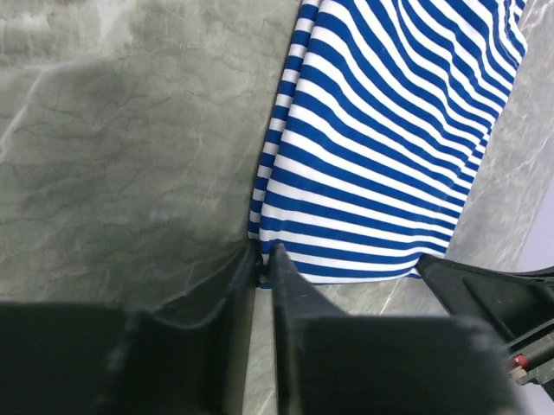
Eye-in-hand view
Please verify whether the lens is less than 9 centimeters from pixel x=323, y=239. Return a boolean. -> false
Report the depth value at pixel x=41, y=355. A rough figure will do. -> Depth: 3 centimeters.
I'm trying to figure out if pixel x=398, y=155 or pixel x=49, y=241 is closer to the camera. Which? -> Pretty sure it's pixel x=49, y=241.
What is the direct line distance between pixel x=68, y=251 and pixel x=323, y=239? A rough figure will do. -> About 11 centimeters, straight-line.
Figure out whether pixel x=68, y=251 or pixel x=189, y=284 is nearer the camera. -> Pixel x=68, y=251 is nearer.
